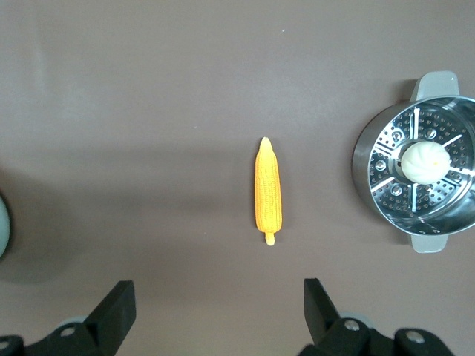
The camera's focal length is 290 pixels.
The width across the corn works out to 4.7 cm.
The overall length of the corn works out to 21.0 cm.
